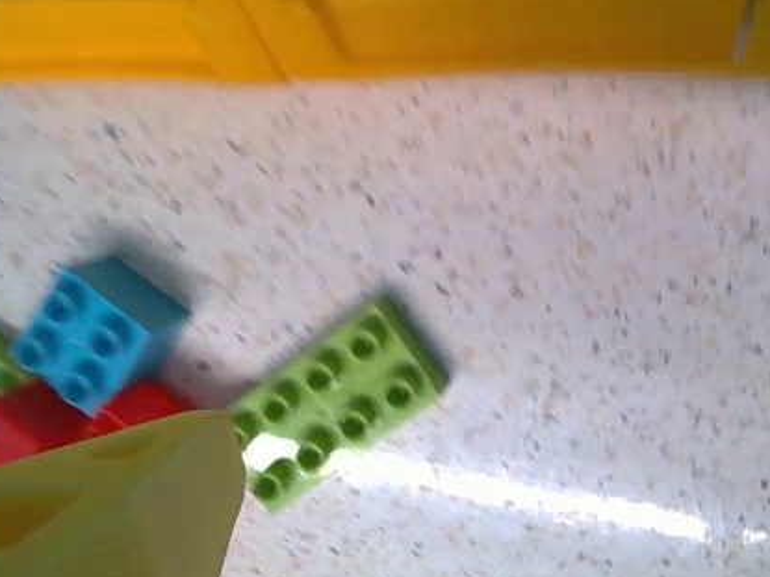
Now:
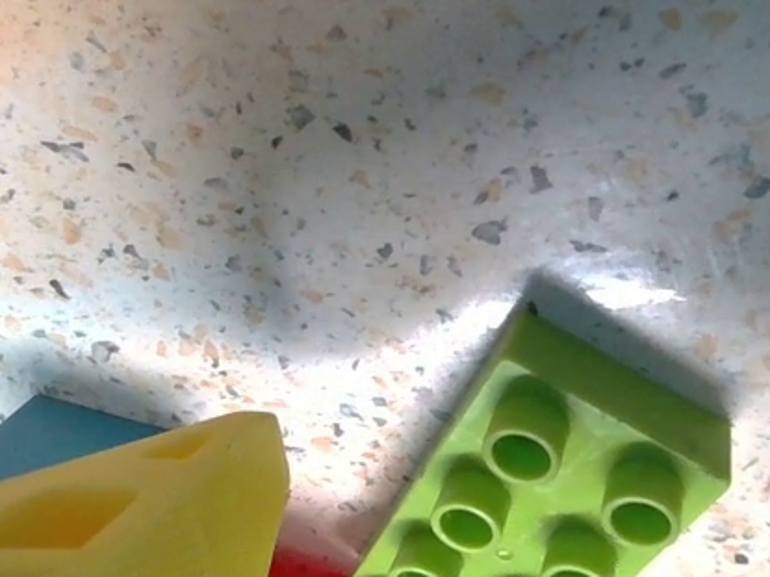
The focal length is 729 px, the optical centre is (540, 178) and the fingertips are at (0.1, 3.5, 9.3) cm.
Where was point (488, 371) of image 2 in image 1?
[361, 311]
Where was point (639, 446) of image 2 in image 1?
[409, 366]
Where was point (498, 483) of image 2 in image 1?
[341, 363]
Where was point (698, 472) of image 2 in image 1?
[434, 389]
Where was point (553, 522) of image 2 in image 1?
[355, 398]
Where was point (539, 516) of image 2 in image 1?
[350, 392]
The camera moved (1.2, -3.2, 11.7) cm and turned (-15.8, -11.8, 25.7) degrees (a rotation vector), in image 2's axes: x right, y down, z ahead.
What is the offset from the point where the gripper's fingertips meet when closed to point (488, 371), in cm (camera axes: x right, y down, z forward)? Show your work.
Match in image 1: (361, 311)
Lens distortion: small
Without the rotation = (361, 311) rotated by (15.8, 11.8, -25.7) degrees = (541, 142)
Disparity in y = 142 − 371 = -229 px
Pixels from centre = 142 − 178 = -36 px
Depth = (focal length × move down − pixels from centre × move ahead) / disparity = (729 × (-3.2) − (-36) × 11.7) / (-229) = (-2332.8 − (-421.2)) / (-229) = -1911.6 / (-229) = 8.3 cm
Right of the camera = (x − centre x) × depth / focal length = (488 − 540) × 8.3 / 729 = -0.6 cm
Down from the camera = (y − centre y) × depth / focal length = (371 − 178) × 8.3 / 729 = 2.2 cm
From the fingertips = (right, down, depth) − fingertips = (-0.6, 2.2, 8.3) − (0.1, 3.5, 9.3) = (-0.7, -1.3, -1.0) cm
If I closed now, would that point be between the fingertips? maybe
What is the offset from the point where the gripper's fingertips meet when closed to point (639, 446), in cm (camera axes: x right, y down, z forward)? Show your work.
Match in image 1: (409, 366)
Lens distortion: small
Without the rotation = (409, 366) rotated by (15.8, 11.8, -25.7) degrees = (605, 170)
Disparity in y = 170 − 446 = -276 px
Pixels from centre = 170 − 178 = -8 px
Depth = (focal length × move down − pixels from centre × move ahead) / disparity = (729 × (-3.2) − (-8) × 11.7) / (-276) = (-2332.8 − (-93.6)) / (-276) = -2239.2 / (-276) = 8.1 cm
Right of the camera = (x − centre x) × depth / focal length = (639 − 540) × 8.1 / 729 = 1.1 cm
Down from the camera = (y − centre y) × depth / focal length = (446 − 178) × 8.1 / 729 = 3.0 cm
From the fingertips = (right, down, depth) − fingertips = (1.1, 3.0, 8.1) − (0.1, 3.5, 9.3) = (1.0, -0.5, -1.2) cm
If I closed now, would that point be between the fingertips? yes
